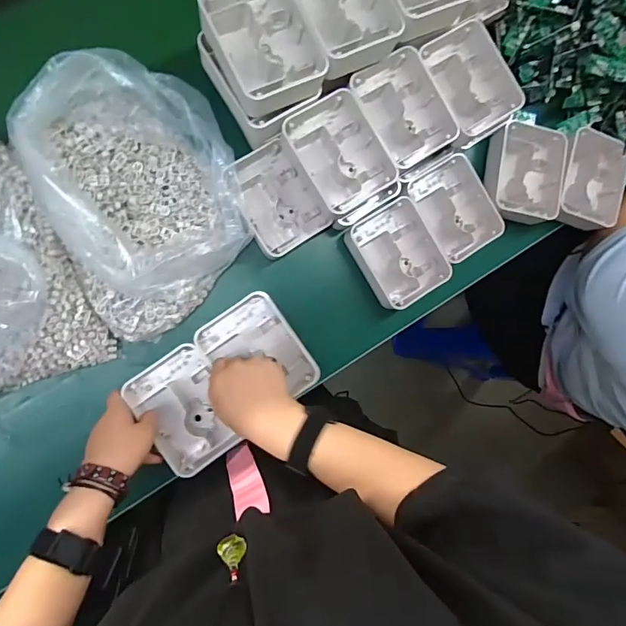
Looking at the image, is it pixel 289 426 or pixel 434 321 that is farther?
pixel 434 321

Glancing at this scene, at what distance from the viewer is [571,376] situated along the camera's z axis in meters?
0.709

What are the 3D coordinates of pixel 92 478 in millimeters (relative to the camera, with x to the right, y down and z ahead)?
(-203, 152, 386)

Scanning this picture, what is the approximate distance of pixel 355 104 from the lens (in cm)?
49.2

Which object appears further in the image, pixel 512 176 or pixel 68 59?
pixel 512 176

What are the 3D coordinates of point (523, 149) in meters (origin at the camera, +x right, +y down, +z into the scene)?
(0.298, -0.231, 0.596)

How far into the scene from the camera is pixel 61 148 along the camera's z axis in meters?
0.460

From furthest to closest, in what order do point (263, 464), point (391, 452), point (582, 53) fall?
point (582, 53)
point (263, 464)
point (391, 452)

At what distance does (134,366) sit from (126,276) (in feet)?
0.443

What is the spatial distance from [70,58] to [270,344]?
374 millimetres

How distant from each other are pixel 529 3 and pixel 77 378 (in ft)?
2.541

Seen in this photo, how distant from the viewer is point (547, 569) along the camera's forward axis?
245 millimetres

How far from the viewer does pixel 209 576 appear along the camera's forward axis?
10.63 inches

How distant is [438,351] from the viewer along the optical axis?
1309mm

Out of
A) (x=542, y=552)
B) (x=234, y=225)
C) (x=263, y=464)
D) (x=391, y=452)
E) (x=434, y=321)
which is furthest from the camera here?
(x=434, y=321)

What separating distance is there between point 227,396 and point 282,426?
6.6cm

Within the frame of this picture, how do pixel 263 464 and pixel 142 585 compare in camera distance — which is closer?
pixel 142 585

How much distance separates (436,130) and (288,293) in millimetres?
284

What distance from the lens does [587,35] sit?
1.797 feet

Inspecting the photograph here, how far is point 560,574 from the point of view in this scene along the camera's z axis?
0.236 metres

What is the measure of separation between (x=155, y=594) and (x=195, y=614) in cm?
4.1

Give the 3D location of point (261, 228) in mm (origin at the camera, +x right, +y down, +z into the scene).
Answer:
(-68, -112, 545)

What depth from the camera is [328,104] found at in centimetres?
50.0
